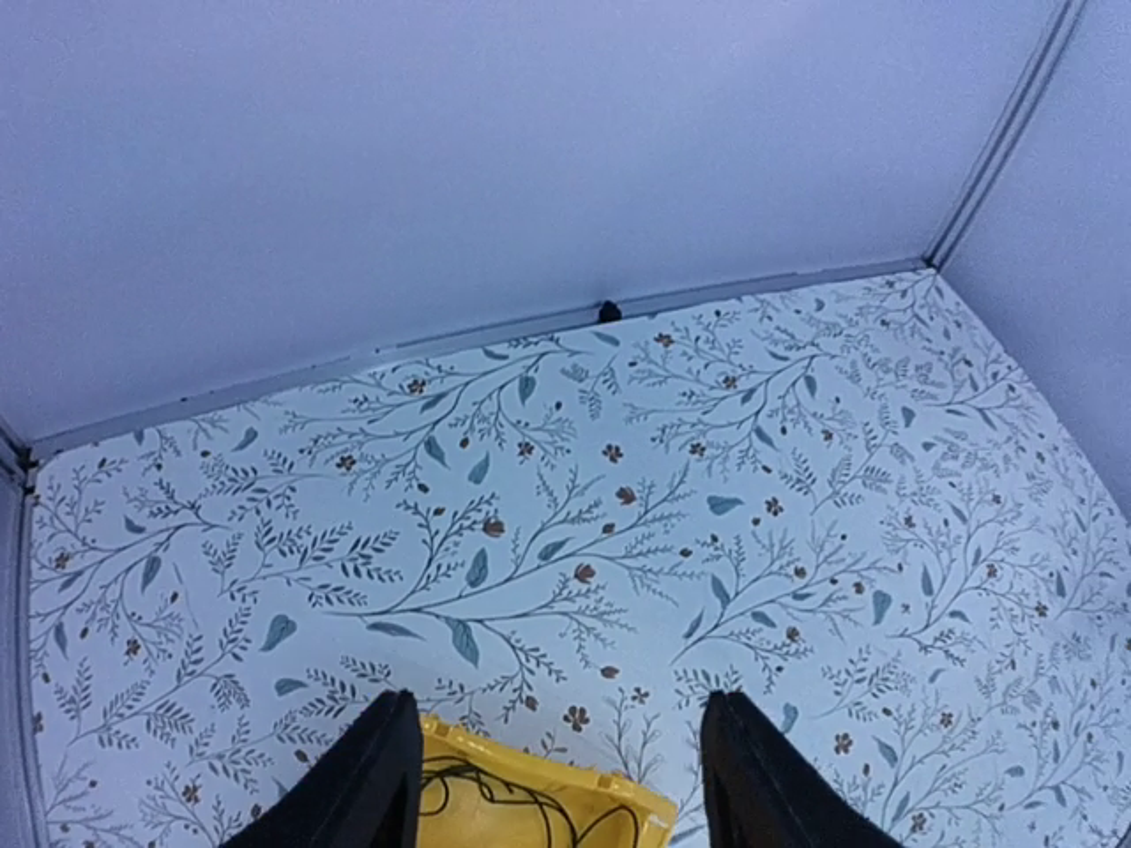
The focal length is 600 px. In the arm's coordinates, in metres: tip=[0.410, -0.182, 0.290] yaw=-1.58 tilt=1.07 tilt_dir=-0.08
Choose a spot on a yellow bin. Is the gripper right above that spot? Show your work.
Yellow bin: pixel (488, 795)
Spot straight below the gripper: (503, 765)
Gap right in the picture: about -0.006 m
Gap up in the picture: about -0.018 m
Picture right, in the arm's axes = (cos(yaw), sin(yaw)) = (cos(-1.58), sin(-1.58)) = (-0.009, -1.000)
Picture up, in the arm's axes = (-sin(yaw), cos(yaw)) = (1.000, -0.009)
Move = gap right * picture right + gap up * picture up = -0.006 * (-0.009, -1.000) + (-0.018) * (1.000, -0.009) = (-0.018, 0.006) m
New position = tip + move = (0.410, -0.182) + (-0.018, 0.006) = (0.392, -0.176) m
Length of the move = sqrt((-0.018)^2 + 0.006^2) = 0.019 m
Lined up (within 0.02 m)? 0.019 < 0.02, so yes
